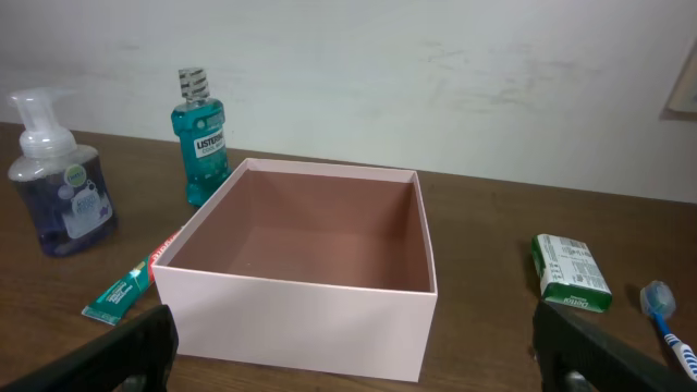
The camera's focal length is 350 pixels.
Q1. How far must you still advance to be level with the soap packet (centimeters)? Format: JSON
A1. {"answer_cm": 21.5}

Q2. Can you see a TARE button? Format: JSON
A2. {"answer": false}

